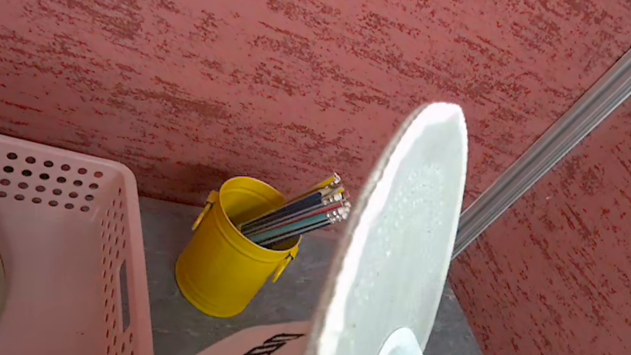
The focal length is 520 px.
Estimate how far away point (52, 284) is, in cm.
48.0
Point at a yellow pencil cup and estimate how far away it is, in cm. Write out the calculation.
Location: (222, 269)
Opposite edges: (192, 304), (278, 191)
Size in pixels = √((278 - 192)² + (304 - 191)²) = 142 px
Physical size ≈ 14.5 cm
Depth = focal length · physical size / size in pixels = 520 · 14.5 / 142 = 53.1 cm
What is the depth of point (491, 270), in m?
0.878
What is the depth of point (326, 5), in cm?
52.1
